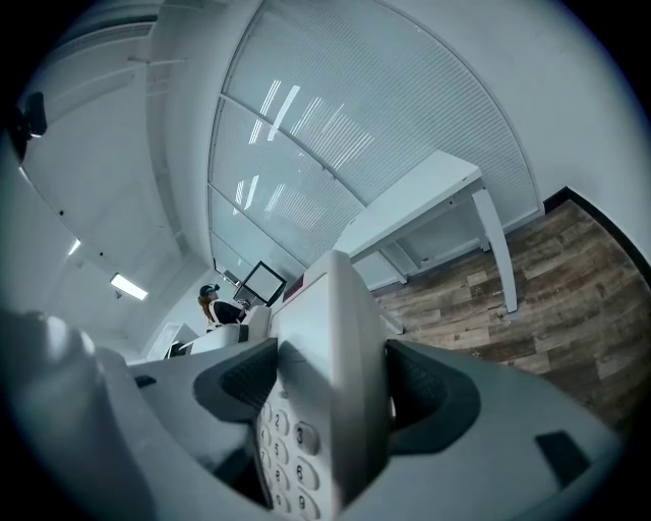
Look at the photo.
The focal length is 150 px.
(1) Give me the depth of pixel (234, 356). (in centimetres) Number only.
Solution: 5.6
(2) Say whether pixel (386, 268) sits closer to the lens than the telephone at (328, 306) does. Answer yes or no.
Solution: No
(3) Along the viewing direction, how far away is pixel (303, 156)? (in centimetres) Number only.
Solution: 102.0
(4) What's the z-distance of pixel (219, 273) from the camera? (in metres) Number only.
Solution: 4.460
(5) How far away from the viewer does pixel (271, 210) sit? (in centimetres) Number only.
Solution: 155.4
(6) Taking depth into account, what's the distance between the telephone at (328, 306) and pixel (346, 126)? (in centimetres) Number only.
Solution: 113.4
